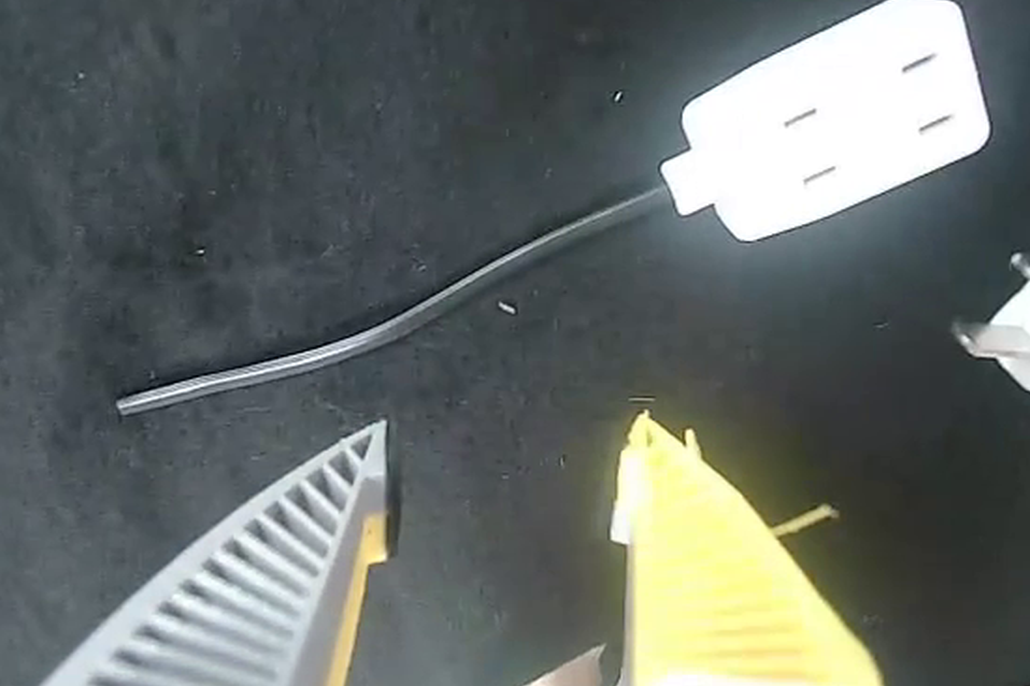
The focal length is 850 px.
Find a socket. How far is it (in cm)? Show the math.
Pixel: (834, 114)
Edge pixels: (790, 46), (860, 203)
Apparent span = sqrt((860 - 790)^2 + (203 - 46)^2) = 172 px
Physical span ≈ 3.2 cm
Distance from the camera = focal length * physical span / apparent span = 850 * 3.2 / 172 = 15.8 cm
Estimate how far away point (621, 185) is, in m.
0.176
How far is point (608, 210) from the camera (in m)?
0.178
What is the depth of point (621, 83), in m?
0.168
